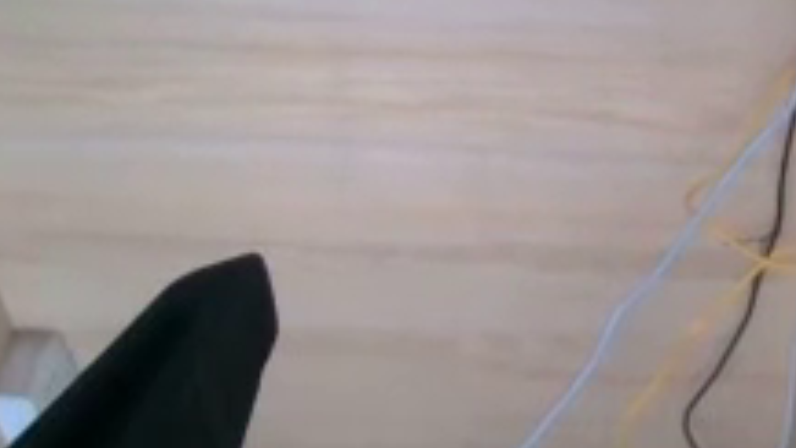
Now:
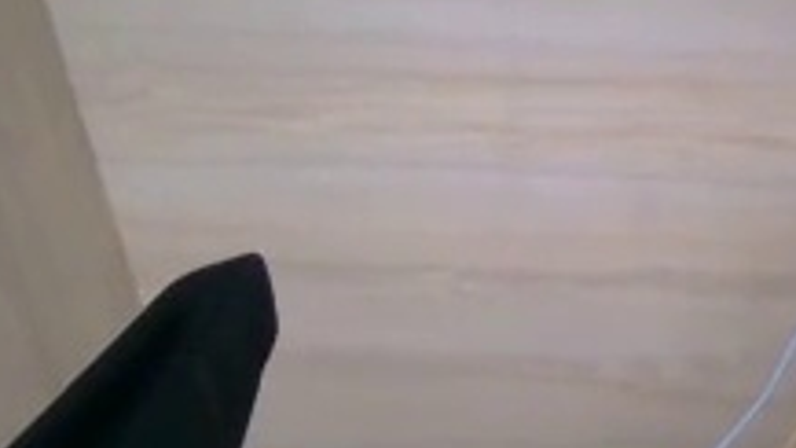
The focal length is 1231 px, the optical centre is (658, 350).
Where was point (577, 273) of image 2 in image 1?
[422, 247]
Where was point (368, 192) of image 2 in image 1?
[203, 164]
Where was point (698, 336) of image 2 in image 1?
[550, 311]
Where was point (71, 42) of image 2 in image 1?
out of view
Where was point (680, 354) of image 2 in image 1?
[534, 330]
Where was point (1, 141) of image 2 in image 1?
out of view
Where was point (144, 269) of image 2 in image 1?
out of view
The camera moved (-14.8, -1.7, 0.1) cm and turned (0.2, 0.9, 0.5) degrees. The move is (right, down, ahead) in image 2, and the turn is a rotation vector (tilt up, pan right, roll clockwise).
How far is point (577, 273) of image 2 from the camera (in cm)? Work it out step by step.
In image 1: (422, 247)
Lens distortion: small
With the camera's turn undone = (422, 247) rotated by (-0.2, -0.9, -0.5) degrees = (401, 253)
Shift in x = 401 − 577 = -176 px
Pixels from centre = 401 − 658 = -257 px
Depth = (focal length × move right − pixels from centre × move ahead) ÷ shift = (1231 × (-14.8) − (-257) × 0.1) ÷ (-176) = (-18218.8 − (-25.7)) ÷ (-176) = -18193.1 ÷ (-176) = 103.4 cm
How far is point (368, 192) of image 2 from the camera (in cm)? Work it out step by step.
In image 1: (203, 164)
Lens distortion: small
With the camera's turn undone = (203, 164) rotated by (-0.2, -0.9, -0.5) degrees = (180, 171)
Shift in x = 180 − 368 = -188 px
Pixels from centre = 180 − 658 = -478 px
Depth = (focal length × move right − pixels from centre × move ahead) ÷ shift = (1231 × (-14.8) − (-478) × 0.1) ÷ (-188) = (-18218.8 − (-47.8)) ÷ (-188) = -18171 ÷ (-188) = 96.7 cm
